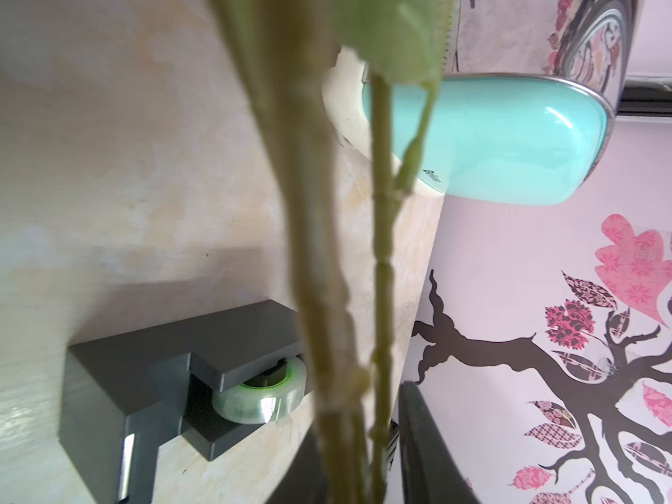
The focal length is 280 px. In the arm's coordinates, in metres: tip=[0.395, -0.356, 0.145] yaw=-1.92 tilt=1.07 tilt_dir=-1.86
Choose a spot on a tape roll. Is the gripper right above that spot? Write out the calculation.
Tape roll: at (245, 405)
Spot straight below the gripper: (162, 295)
Offset right in the image ≈ -0.004 m
Offset up in the image ≈ -0.038 m
Image right, in the arm's axes = (cos(yaw), sin(yaw)) = (cos(-1.92), sin(-1.92)) = (-0.342, -0.940)
Image up, in the arm's axes = (-sin(yaw), cos(yaw)) = (0.940, -0.342)
Move = offset right × image right + offset up × image up = -0.004 × (-0.342, -0.940) + (-0.038) × (0.940, -0.342) = (-0.034, 0.017) m
Goal = tip + move = (0.395, -0.356) + (-0.034, 0.017) = (0.361, -0.339) m
Length of the move = √((-0.034)² + 0.017²) = 0.038 m
Lined up (within 0.02 m)? 0.038 ≥ 0.02, so no
